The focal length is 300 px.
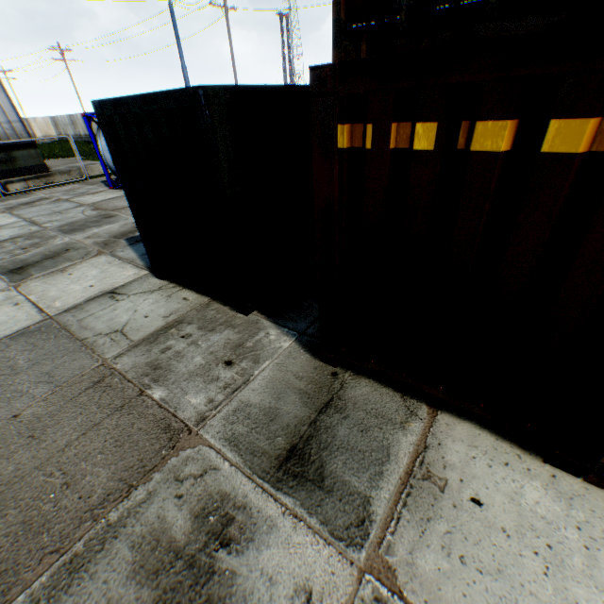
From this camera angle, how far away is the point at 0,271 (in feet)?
22.7

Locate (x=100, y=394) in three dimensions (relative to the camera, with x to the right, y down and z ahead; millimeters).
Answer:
(-2435, 1112, 3650)

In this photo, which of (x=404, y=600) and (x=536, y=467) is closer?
(x=404, y=600)

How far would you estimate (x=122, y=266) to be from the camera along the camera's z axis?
265 inches

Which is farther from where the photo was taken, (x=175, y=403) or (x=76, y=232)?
(x=76, y=232)

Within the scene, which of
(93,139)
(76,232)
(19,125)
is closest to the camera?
(76,232)

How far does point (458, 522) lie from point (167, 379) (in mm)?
3314

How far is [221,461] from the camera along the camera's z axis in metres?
2.86

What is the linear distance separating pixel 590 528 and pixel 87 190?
60.8ft

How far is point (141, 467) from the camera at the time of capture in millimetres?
2855

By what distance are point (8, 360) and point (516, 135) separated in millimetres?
6235

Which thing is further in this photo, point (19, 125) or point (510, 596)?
point (19, 125)

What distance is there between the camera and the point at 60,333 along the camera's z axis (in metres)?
4.74

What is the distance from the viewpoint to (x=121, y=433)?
10.4 feet

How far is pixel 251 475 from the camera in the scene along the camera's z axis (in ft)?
8.98

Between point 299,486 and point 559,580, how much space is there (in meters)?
1.87

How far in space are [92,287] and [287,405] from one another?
4976mm

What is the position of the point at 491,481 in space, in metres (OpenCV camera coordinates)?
(1.61, 1.53, 2.57)

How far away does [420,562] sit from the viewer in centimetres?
216

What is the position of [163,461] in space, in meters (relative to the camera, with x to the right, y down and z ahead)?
(-1.32, 1.53, 2.89)

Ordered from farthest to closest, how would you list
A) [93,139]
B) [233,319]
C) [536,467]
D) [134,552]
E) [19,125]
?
[19,125] → [93,139] → [233,319] → [536,467] → [134,552]

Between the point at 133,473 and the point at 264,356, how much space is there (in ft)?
6.04

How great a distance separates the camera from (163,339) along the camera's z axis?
446 centimetres
